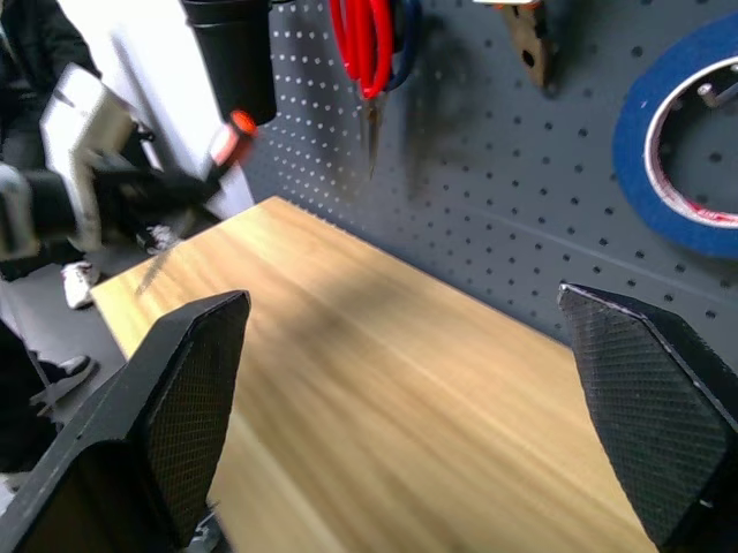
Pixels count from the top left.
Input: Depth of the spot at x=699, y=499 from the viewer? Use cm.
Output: 6.2 cm.
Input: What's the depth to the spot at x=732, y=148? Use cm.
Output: 23.0 cm.
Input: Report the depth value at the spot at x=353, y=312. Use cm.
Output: 46.4 cm.
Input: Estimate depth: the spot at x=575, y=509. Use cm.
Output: 28.3 cm.
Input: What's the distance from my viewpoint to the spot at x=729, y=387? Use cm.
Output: 6.1 cm.
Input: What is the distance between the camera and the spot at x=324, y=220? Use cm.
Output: 66.0 cm.
